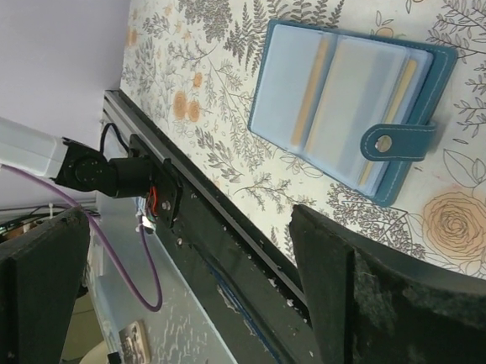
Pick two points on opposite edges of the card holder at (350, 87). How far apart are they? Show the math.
Actual size ≈ 10.1 cm
Edges: (334, 178), (363, 34)
Size in pixels = √((363 - 334)² + (178 - 34)²) = 147 px
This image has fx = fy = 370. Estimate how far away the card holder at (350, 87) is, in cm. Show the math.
Depth = focal length × actual size / size in pixels = 370 × 10.1 / 147 = 25.4 cm
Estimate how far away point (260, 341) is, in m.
0.36
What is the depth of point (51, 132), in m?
0.79
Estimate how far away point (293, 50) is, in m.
0.29
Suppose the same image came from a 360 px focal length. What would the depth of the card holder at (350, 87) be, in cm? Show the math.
Depth = focal length × actual size / size in pixels = 360 × 10.1 / 147 = 24.7 cm
